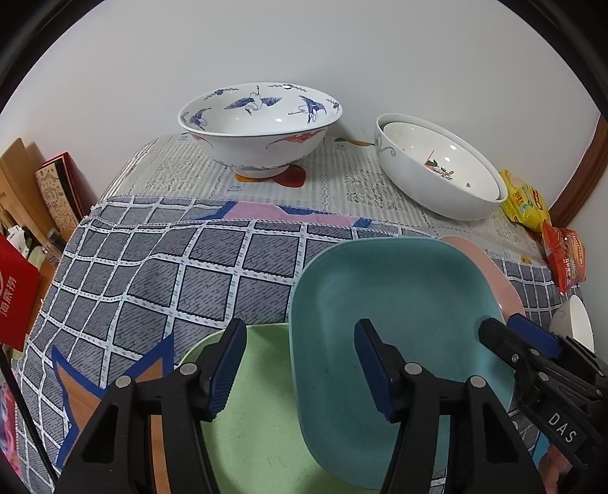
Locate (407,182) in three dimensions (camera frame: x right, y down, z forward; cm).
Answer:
(11.3, -8.6, 21.8)

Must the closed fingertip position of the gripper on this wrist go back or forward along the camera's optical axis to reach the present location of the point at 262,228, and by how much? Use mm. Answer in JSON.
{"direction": "forward", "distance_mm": 58}

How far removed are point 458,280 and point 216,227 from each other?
19.2 cm

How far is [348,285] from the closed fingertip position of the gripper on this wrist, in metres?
0.040

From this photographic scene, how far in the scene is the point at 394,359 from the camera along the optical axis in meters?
0.080

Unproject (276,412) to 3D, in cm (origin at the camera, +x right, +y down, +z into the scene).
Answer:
(-1.5, 9.4, 12.7)

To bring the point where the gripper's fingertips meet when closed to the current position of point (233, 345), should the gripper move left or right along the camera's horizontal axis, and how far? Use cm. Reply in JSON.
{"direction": "left", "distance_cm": 2.8}

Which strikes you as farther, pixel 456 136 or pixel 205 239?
pixel 456 136

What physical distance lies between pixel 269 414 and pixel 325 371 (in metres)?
0.049

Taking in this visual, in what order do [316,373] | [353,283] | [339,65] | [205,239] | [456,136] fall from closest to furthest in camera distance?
[316,373] → [353,283] → [205,239] → [339,65] → [456,136]

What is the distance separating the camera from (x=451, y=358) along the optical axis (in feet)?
0.406

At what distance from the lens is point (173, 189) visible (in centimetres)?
23.5

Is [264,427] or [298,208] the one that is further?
[298,208]

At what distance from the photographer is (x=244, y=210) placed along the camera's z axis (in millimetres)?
208

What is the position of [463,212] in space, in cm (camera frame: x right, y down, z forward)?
(17.7, -5.6, 20.6)

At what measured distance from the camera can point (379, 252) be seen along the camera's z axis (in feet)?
0.464

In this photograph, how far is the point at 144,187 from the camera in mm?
234

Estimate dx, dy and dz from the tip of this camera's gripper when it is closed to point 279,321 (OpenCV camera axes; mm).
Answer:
(-14, 6, 32)

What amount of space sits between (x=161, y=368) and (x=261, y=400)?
0.241ft

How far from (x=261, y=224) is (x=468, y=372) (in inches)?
7.65

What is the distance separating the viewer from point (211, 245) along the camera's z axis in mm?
173

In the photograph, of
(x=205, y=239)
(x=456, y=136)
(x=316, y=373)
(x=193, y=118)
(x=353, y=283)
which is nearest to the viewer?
(x=316, y=373)

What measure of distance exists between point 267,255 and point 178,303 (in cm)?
7.6

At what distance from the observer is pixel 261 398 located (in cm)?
13.0

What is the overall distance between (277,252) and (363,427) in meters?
0.132

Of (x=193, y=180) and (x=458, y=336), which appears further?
(x=193, y=180)

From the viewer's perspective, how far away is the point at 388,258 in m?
0.144
